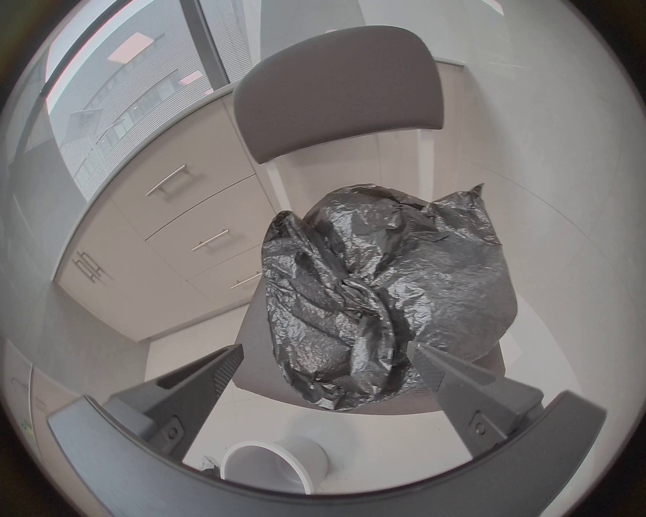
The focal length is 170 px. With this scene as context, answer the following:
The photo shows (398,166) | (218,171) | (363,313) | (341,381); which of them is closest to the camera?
(341,381)

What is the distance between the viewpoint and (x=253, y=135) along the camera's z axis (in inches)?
11.20

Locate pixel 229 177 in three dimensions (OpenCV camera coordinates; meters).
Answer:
(-0.253, -0.218, 0.412)

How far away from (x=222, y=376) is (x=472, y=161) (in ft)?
2.953

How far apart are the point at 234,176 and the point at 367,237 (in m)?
0.397

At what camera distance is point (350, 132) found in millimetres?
275

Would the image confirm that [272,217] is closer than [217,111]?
No

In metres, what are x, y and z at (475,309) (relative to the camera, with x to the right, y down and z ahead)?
(0.136, 0.045, 0.122)

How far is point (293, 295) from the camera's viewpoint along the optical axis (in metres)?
0.226

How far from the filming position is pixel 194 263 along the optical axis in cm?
54.4

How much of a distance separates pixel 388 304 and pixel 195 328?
43.00 inches

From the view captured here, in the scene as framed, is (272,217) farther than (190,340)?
No

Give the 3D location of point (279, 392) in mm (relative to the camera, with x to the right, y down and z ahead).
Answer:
(-52, 158, 172)

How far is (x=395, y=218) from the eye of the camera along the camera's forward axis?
0.809 ft

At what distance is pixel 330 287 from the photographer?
0.647ft

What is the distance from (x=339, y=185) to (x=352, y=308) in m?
0.447

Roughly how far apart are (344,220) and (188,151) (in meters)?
0.433

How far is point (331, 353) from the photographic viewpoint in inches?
6.39

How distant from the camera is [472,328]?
0.113 metres

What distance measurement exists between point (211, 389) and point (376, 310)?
0.474ft

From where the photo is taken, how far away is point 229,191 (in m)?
0.434

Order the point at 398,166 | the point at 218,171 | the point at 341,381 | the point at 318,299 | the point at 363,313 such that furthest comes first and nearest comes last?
the point at 398,166 > the point at 218,171 > the point at 318,299 > the point at 363,313 > the point at 341,381

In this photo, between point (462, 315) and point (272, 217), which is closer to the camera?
point (462, 315)
